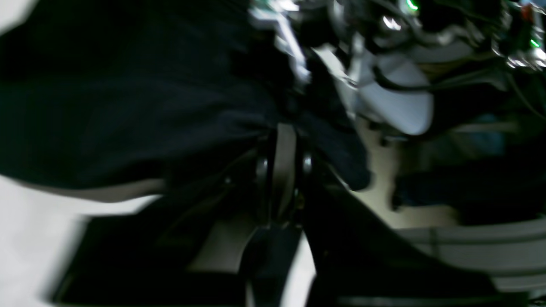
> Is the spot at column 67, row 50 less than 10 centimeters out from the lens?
No.
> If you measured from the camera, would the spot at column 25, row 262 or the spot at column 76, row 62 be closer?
The spot at column 25, row 262.
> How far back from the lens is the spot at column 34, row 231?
18.9 centimeters.
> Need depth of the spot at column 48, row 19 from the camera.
22.7 centimeters.
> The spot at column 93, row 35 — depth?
24.5 centimeters.
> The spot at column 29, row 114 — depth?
20.4 centimeters.
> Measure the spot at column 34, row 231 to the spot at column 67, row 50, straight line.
16.8 centimeters.
